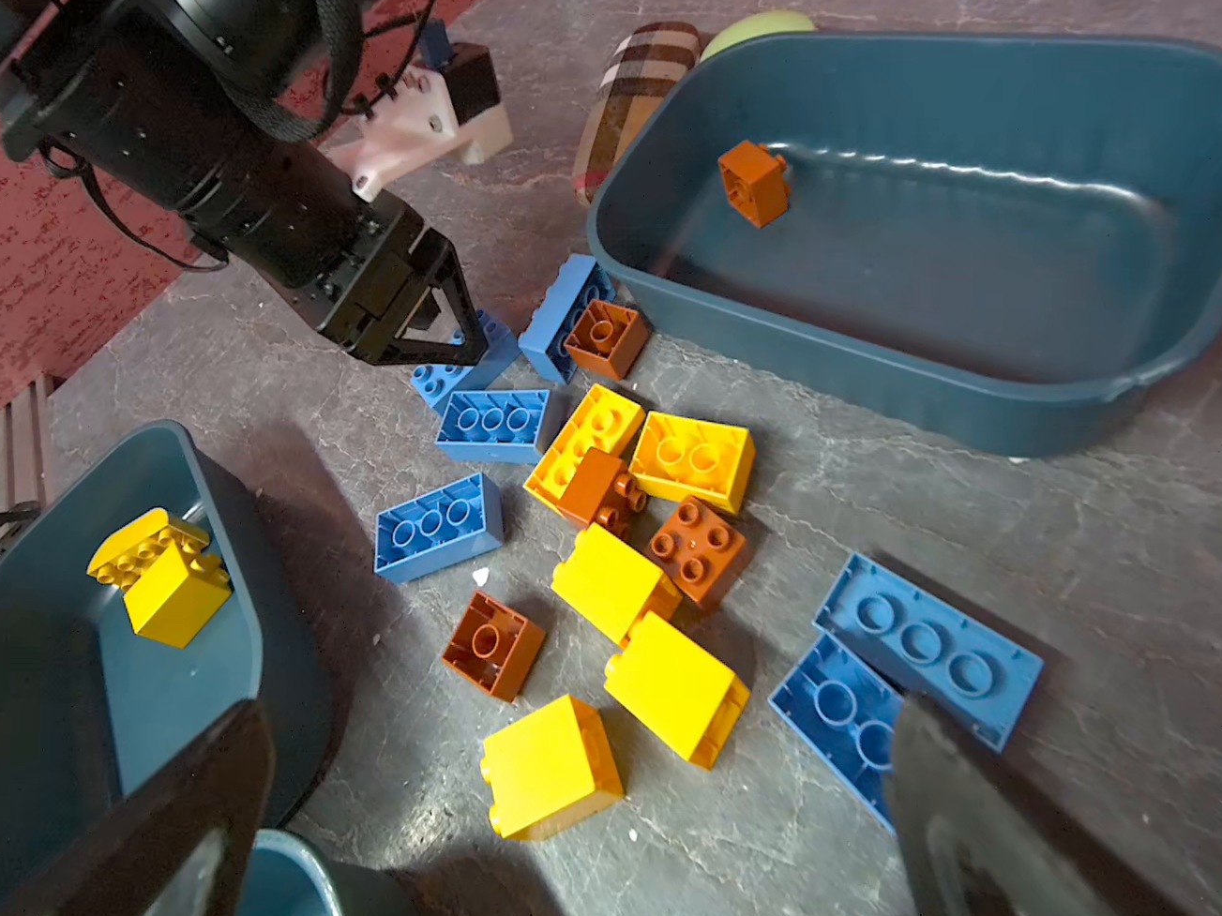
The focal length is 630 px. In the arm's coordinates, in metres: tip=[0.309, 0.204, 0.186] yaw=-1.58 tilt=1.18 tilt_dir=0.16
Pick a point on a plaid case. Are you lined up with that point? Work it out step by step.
Plaid case: pixel (640, 85)
Going straight down, the gripper lands at: (756, 839)
Gap right in the picture ≈ 0.008 m (as if seen from straight overhead; perspective puts the point's pixel left of the landing spot)
Gap up in the picture ≈ 0.384 m
Picture right, in the arm's axes = (cos(yaw), sin(yaw)) = (cos(-1.58), sin(-1.58)) = (-0.009, -1.000)
Picture up, in the arm's axes = (-sin(yaw), cos(yaw)) = (1.000, -0.009)
Move = gap right × picture right + gap up × picture up = 0.008 × (-0.009, -1.000) + 0.384 × (1.000, -0.009) = (0.384, -0.011) m
Goal = tip + move = (0.309, 0.204) + (0.384, -0.011) = (0.693, 0.193) m
Distance to move = √(0.384² + (-0.011)²) = 0.384 m
Lined up (within 0.02 m)? 0.384 ≥ 0.02, so no
